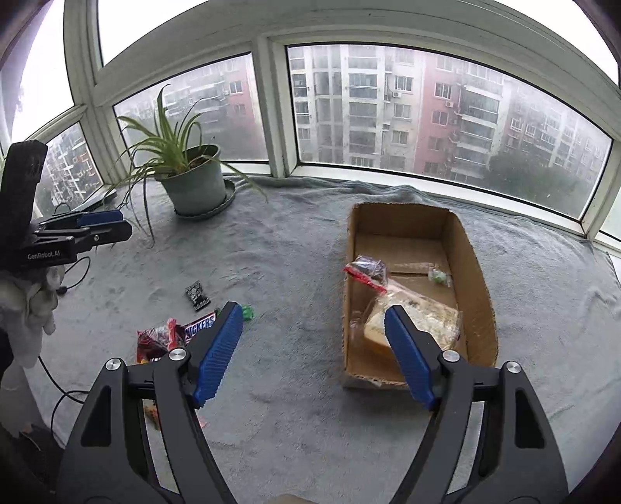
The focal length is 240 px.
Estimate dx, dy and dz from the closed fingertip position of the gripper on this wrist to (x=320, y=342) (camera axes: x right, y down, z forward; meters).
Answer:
(0.010, 0.083, 0.145)

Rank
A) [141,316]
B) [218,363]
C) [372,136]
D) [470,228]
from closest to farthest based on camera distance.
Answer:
[218,363], [141,316], [470,228], [372,136]

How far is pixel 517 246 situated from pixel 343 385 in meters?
0.426

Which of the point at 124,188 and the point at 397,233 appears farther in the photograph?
the point at 124,188

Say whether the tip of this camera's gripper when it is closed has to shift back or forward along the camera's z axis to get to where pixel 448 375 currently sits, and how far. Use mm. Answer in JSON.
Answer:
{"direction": "back", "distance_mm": 68}

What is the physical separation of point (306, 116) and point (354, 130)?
0.364 feet

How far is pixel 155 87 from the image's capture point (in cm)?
47.0

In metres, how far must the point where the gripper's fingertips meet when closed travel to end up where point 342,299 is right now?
0.195

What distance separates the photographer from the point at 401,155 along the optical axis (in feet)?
1.542

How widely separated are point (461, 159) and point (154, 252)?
26.62 inches

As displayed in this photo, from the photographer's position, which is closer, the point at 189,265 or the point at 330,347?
the point at 330,347

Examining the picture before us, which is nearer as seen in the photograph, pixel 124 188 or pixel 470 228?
pixel 470 228

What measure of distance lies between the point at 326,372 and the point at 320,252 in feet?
0.619

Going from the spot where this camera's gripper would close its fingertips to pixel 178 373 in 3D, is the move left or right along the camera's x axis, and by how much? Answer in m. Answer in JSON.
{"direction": "left", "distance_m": 0.045}

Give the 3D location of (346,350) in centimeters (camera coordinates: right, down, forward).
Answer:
(3.2, 9.8, 20.5)

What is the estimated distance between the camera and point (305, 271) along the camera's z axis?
355mm

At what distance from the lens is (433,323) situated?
0.231m

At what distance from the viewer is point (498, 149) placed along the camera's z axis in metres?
0.369

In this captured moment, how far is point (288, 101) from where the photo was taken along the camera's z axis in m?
0.437

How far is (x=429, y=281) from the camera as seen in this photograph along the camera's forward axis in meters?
0.319

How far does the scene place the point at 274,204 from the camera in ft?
1.578

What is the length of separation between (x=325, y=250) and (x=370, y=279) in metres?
0.128

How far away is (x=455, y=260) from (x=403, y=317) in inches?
11.08

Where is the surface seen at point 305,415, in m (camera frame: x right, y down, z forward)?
(-0.007, 0.186, 0.211)

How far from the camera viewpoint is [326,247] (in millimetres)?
386

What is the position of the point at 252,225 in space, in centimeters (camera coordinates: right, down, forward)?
(-11.2, -3.7, 44.1)

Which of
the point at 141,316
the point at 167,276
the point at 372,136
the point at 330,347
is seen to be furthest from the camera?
the point at 372,136
